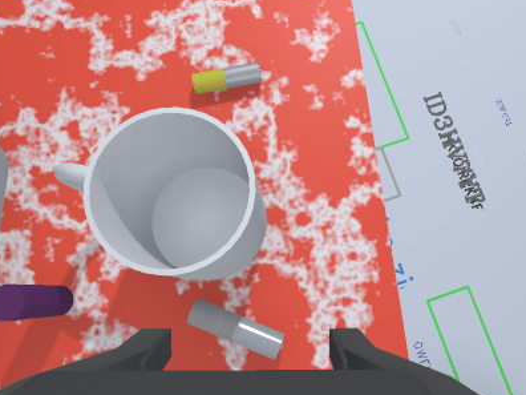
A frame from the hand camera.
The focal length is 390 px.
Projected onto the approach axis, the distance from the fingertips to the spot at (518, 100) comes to 155 mm.
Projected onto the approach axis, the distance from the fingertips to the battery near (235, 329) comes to 102 mm.
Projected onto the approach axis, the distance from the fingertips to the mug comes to 141 mm.
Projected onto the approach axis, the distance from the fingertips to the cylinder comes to 83 mm.
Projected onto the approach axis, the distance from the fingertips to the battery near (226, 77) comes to 152 mm.
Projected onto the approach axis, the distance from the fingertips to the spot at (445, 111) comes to 155 mm.
